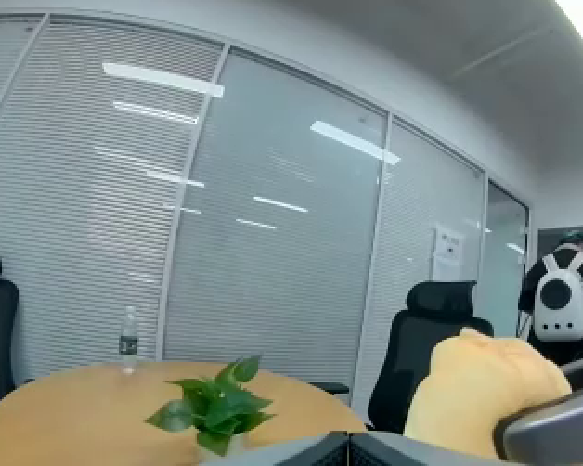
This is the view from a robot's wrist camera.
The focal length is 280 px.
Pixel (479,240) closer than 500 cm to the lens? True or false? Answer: True.
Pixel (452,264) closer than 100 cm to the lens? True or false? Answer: False.
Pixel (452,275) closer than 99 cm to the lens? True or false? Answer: False.
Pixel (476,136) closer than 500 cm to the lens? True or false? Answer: True.
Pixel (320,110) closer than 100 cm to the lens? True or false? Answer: False.
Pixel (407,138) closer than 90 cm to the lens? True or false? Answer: False.
